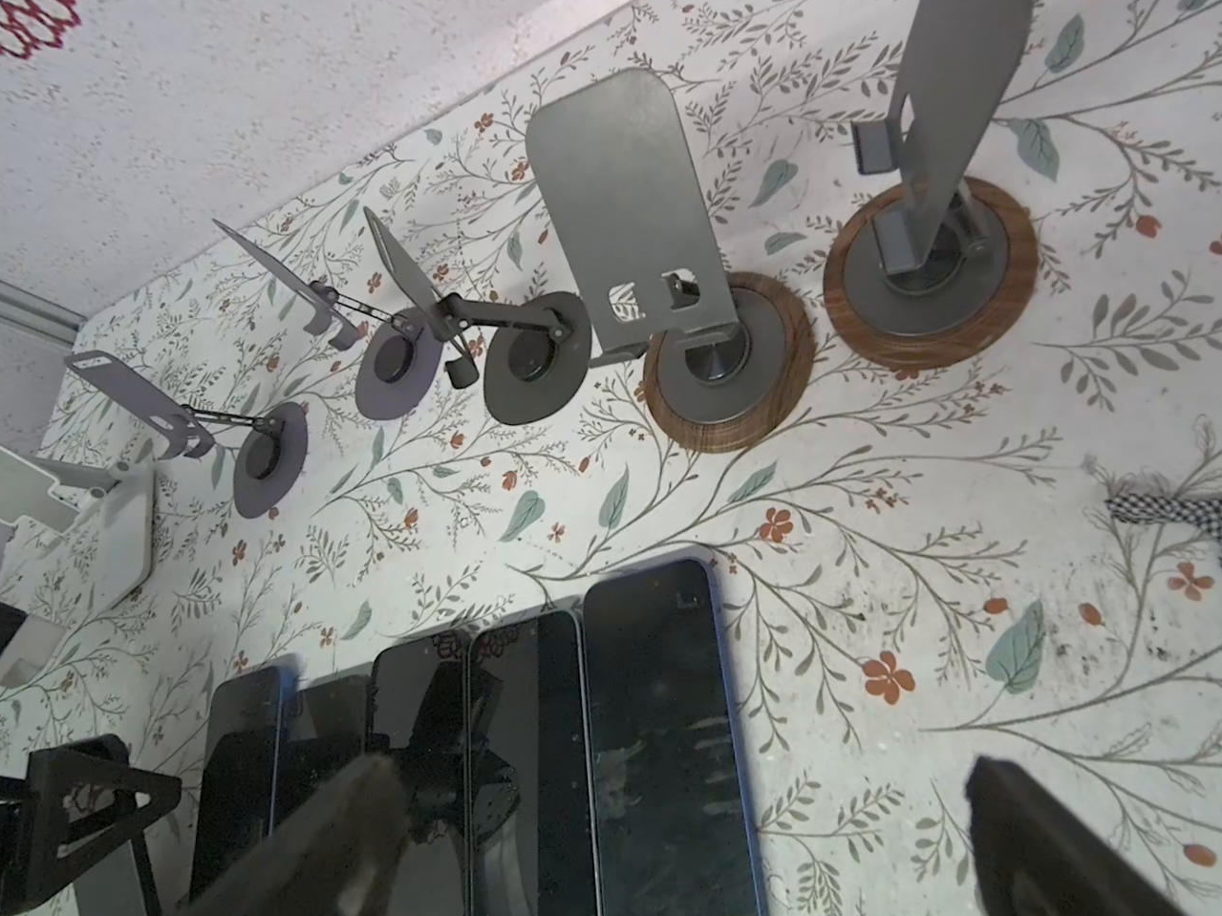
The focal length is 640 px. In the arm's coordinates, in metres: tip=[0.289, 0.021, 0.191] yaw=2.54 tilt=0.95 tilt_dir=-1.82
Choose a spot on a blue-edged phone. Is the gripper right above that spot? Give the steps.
Blue-edged phone: at (237, 812)
Going straight down, the gripper lands at: (897, 761)
Gap right in the image ~ -0.385 m
Gap up in the image ~ -0.035 m
Image right, in the arm's axes = (cos(yaw), sin(yaw)) = (cos(2.54), sin(2.54)) = (-0.824, 0.566)
Image up, in the arm's axes = (-sin(yaw), cos(yaw)) = (-0.566, -0.824)
Move = gap right * image right + gap up * image up = -0.385 * (-0.824, 0.566) + (-0.035) * (-0.566, -0.824) = (0.337, -0.189) m
Target = tip + move = (0.289, 0.021) + (0.337, -0.189) = (0.626, -0.168) m
Distance to move = sqrt(0.337**2 + (-0.189)**2) = 0.386 m
Lined up (within 0.02 m)? 0.386 >= 0.02, so no
